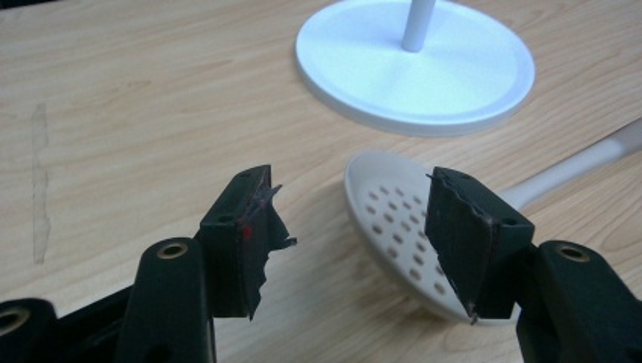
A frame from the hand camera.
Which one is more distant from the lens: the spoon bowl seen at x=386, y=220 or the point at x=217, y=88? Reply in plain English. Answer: Comparing how far the spoon bowl seen at x=386, y=220 and the point at x=217, y=88 are from the camera, the farther is the point at x=217, y=88.
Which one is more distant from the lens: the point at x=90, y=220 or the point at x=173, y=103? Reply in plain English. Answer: Comparing how far the point at x=90, y=220 and the point at x=173, y=103 are from the camera, the farther is the point at x=173, y=103.
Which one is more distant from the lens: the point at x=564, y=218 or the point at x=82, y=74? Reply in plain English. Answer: Comparing how far the point at x=564, y=218 and the point at x=82, y=74 are from the camera, the farther is the point at x=82, y=74.
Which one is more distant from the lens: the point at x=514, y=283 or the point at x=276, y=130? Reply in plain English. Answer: Comparing how far the point at x=514, y=283 and the point at x=276, y=130 are from the camera, the farther is the point at x=276, y=130.
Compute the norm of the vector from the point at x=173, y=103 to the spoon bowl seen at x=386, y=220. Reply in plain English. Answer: The straight-line distance between the point at x=173, y=103 and the spoon bowl seen at x=386, y=220 is 20.3 cm.
